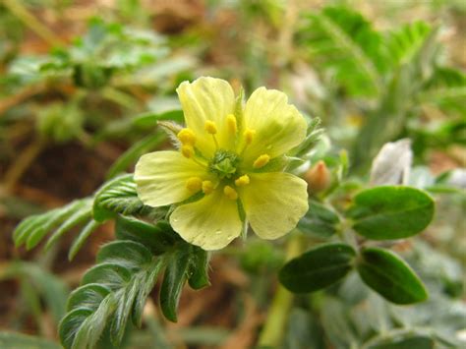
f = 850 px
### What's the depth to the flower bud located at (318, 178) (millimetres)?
67 mm

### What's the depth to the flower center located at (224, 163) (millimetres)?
60 mm

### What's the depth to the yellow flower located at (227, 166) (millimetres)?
60 mm

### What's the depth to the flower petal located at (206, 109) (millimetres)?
60 mm

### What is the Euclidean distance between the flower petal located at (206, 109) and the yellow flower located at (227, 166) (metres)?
0.004 m

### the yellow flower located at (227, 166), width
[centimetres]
1.2 cm

